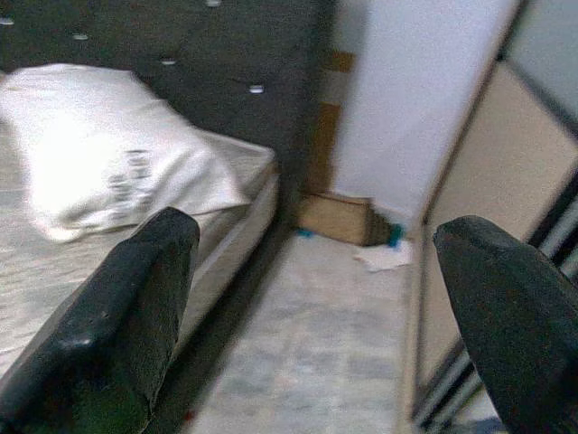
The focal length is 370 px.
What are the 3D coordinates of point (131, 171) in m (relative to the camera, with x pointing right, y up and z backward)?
(-0.282, 0.074, -0.656)

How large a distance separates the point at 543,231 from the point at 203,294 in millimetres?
588

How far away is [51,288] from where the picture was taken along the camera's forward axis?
53.8cm

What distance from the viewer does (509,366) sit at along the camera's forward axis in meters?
0.071

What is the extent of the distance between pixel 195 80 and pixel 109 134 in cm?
40.3

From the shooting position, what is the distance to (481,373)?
82mm

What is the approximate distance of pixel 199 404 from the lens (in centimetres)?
83.0

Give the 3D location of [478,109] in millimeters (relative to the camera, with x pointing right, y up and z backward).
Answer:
(576, 316, -1126)

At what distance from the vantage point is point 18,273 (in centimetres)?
55.3

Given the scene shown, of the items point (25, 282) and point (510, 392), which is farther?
point (25, 282)

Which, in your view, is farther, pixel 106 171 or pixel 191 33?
pixel 191 33

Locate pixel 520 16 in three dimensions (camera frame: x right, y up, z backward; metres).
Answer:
(0.628, 0.534, -1.006)

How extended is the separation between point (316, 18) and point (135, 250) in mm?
913

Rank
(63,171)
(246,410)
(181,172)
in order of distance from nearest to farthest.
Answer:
(63,171), (181,172), (246,410)

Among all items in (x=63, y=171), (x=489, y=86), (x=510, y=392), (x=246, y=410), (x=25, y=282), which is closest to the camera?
(x=510, y=392)

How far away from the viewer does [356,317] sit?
42.82 inches

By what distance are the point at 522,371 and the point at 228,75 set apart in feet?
3.309

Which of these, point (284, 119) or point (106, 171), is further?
point (284, 119)

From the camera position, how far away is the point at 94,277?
0.066m

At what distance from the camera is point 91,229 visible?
0.636 metres

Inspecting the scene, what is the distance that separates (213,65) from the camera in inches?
38.27

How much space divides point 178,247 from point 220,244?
2.288ft

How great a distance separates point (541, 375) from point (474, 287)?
0.076 ft
